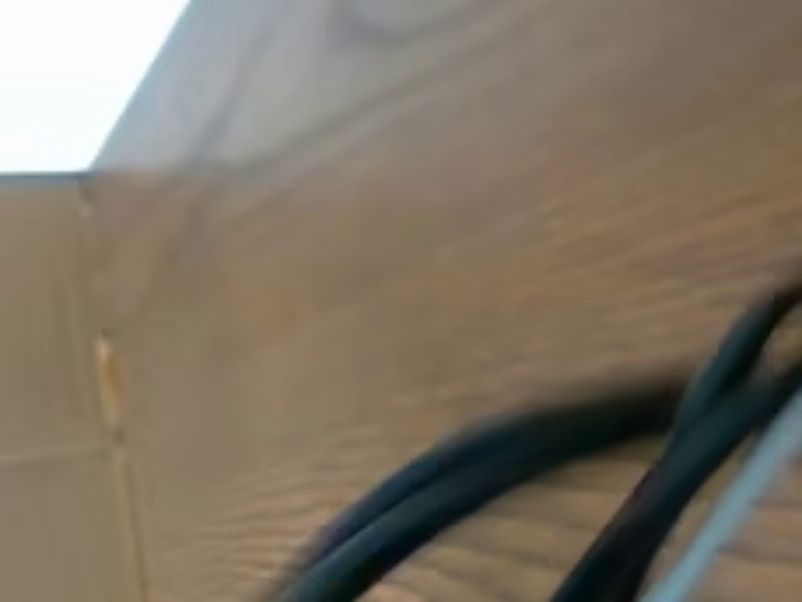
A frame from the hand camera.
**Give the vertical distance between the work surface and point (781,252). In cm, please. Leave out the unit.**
0.0

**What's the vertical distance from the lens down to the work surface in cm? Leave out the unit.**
20.3

